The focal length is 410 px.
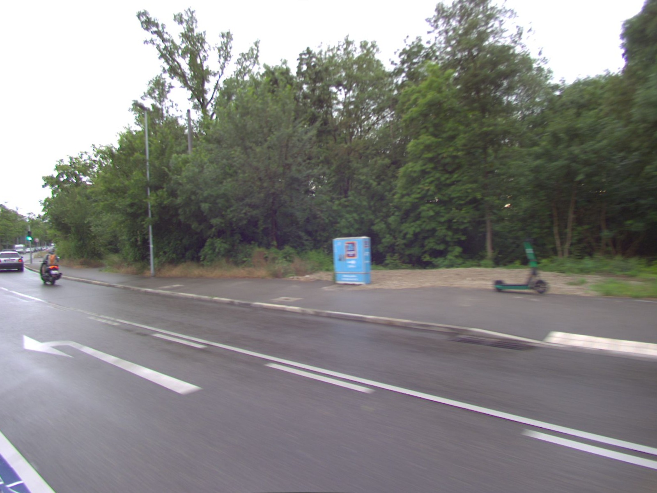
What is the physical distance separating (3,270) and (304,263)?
22.0 meters

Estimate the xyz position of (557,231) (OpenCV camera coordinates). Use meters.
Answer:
(9.33, -0.57, 17.32)

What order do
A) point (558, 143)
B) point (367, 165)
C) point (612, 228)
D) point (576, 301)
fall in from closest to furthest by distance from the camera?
point (576, 301), point (558, 143), point (612, 228), point (367, 165)

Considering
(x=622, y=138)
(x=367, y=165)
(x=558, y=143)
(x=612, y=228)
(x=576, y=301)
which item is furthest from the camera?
(x=367, y=165)

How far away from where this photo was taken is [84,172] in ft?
233

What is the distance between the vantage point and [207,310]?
10.3 m

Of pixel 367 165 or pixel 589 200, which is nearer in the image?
pixel 589 200

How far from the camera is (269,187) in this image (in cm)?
1689

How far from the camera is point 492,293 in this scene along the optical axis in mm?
10307

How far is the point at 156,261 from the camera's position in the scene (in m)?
20.9

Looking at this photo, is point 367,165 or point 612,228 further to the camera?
point 367,165

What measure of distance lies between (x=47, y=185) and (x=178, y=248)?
246ft

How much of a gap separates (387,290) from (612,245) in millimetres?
10204

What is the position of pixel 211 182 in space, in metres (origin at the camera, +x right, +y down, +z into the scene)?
(-5.28, -2.80, 18.11)

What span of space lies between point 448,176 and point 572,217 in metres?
5.19

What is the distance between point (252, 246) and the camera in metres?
19.7

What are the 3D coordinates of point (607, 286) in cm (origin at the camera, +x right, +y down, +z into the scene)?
(662, 92, 1015)

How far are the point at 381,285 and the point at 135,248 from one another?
18675 mm

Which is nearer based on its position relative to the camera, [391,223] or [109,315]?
[109,315]

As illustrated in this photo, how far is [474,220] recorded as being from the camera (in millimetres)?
17721

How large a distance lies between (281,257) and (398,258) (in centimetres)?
701

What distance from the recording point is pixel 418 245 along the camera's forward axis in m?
20.8

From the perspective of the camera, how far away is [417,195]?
19.2 m
